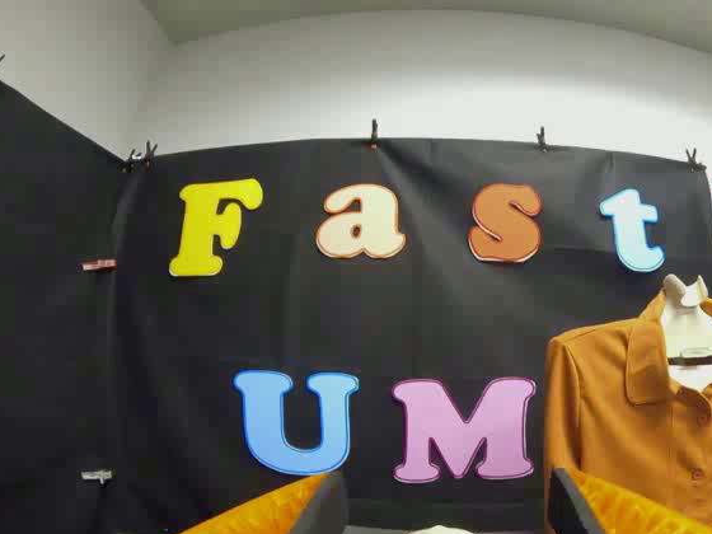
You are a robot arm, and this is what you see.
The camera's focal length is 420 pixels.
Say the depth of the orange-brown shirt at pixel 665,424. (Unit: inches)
15.0 inches
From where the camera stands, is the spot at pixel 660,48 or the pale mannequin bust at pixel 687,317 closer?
The pale mannequin bust at pixel 687,317
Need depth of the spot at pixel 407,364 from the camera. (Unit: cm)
99.6 centimetres
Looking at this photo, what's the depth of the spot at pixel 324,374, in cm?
100.4 centimetres
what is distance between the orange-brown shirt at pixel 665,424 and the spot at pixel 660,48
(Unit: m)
2.142 metres
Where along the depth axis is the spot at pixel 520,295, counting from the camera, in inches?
39.6 inches
